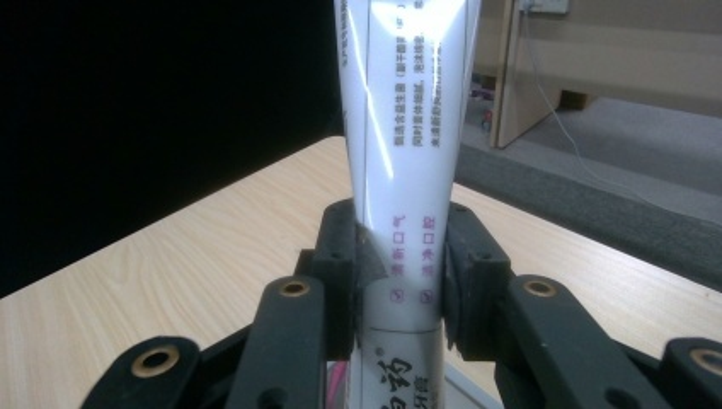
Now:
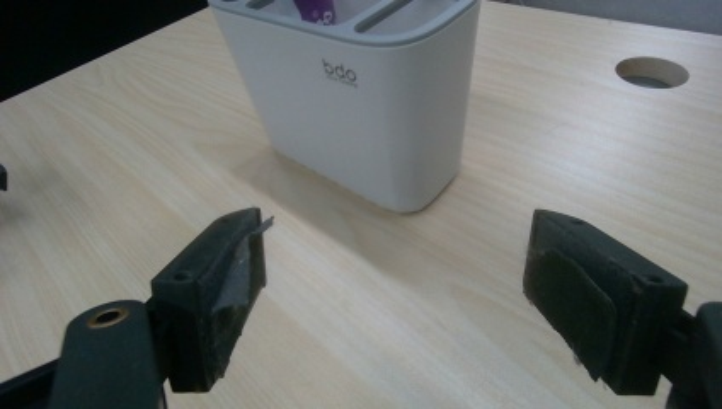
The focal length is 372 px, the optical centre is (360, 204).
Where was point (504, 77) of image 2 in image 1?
hidden
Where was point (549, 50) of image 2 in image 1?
[631, 331]
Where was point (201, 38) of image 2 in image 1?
[236, 224]
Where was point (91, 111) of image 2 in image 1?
[104, 326]
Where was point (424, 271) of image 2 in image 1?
out of view
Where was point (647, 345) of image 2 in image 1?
on the gripper
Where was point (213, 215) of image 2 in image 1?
out of view
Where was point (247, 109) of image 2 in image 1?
hidden
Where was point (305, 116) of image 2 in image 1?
out of view
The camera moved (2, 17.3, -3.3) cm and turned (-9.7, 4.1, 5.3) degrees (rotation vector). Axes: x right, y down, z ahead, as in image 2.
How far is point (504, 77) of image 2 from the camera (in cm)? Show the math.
In image 1: hidden, so can't triangulate
Depth ≈ 32.4 cm
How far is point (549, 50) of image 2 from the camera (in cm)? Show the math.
In image 1: (631, 331)
Lens distortion: small
With the camera's turn undone = (631, 331) rotated by (9.7, -4.1, -5.3) degrees = (590, 238)
Parallax in y = 238 - 50 = 188 px
Pixels from centre = 238 - 204 = 34 px
Depth = (focal length · move down - pixels from centre · move ahead) / parallax = (372 · 17.3 - 34 · (-3.3)) / 188 = (6435.6 - (-112.2)) / 188 = 6547.8 / 188 = 34.8 cm
